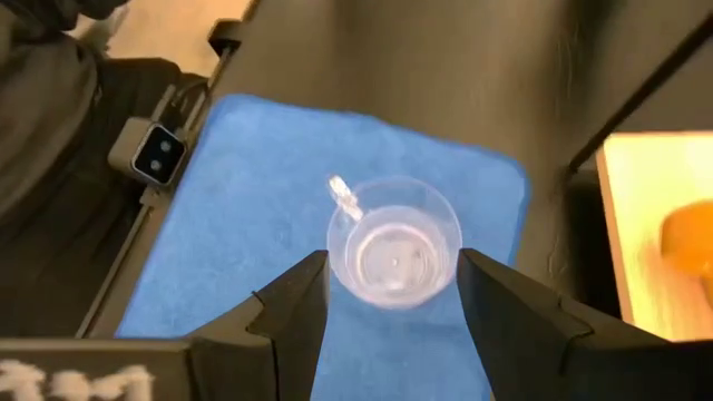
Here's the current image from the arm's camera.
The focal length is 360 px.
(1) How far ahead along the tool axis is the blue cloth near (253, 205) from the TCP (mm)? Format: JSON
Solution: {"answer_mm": 193}
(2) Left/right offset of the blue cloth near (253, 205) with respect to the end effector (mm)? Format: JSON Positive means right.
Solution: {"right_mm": -101}
